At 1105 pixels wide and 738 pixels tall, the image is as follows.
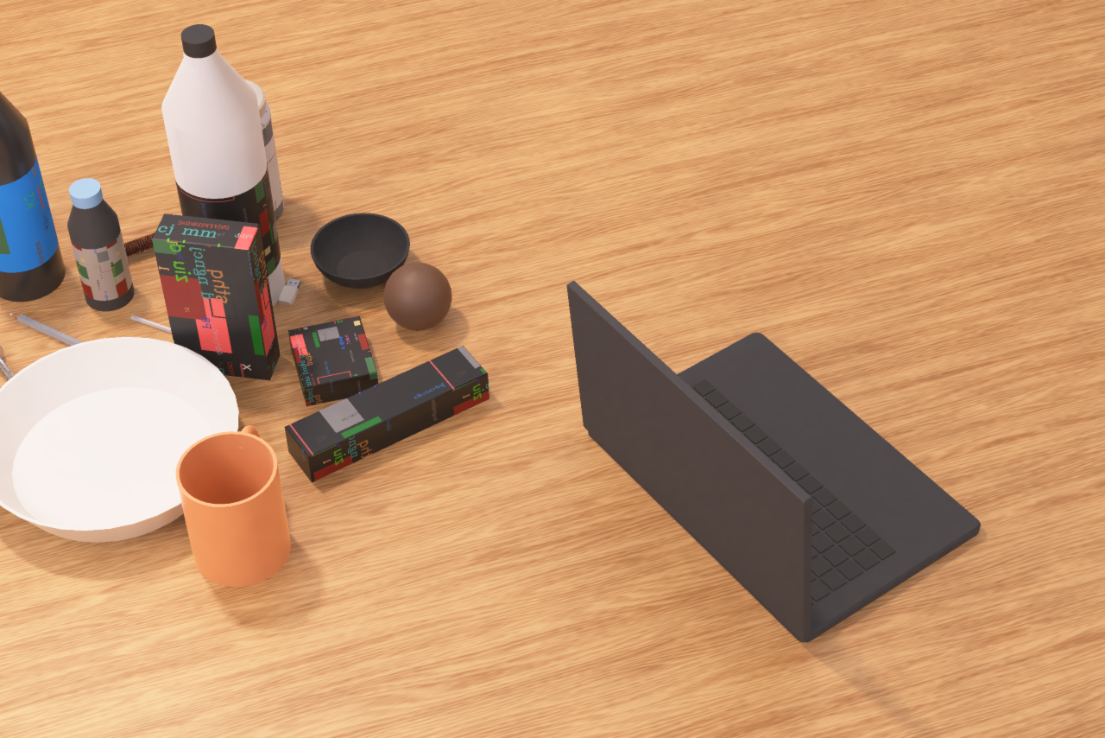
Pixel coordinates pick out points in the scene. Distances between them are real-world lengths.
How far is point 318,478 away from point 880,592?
51.7cm

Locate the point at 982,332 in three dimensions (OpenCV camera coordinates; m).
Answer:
(0.420, -0.036, 1.963)

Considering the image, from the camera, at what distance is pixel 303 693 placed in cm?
167.5

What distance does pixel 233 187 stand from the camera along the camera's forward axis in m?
1.879

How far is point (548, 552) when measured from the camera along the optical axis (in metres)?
1.777

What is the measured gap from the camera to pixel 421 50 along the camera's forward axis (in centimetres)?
230.1

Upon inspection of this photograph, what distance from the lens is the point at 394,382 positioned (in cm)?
187.8

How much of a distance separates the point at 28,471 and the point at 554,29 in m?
0.835

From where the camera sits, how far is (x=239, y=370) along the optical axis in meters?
1.928

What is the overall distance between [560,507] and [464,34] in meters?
0.730

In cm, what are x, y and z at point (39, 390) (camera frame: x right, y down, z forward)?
(-48.4, 2.0, 189.3)

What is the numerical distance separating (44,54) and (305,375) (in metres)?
0.652

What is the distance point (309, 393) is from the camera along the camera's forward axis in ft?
6.218

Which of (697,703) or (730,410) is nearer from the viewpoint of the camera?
(697,703)

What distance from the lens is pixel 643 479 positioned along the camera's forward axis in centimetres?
181.1

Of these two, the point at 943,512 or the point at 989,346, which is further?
the point at 989,346

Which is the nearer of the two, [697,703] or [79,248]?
[697,703]
